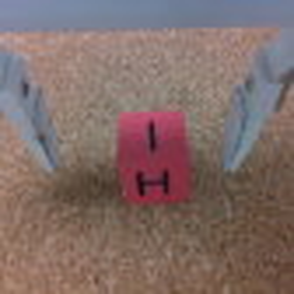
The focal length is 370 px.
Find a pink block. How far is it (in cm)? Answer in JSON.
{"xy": [155, 159], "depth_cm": 16.2}
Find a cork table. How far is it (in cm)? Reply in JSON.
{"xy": [71, 246], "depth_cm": 18.6}
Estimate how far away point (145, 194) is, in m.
0.183
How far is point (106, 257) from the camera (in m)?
0.181
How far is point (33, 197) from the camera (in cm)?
20.7
